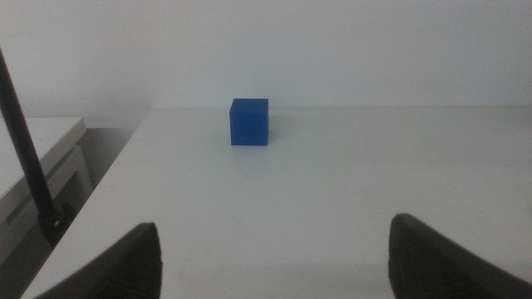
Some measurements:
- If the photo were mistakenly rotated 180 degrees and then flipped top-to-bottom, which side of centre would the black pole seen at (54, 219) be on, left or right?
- Right
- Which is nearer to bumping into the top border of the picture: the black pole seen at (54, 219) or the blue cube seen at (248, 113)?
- The blue cube
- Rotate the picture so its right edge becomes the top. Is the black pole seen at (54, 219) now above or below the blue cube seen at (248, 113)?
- Below
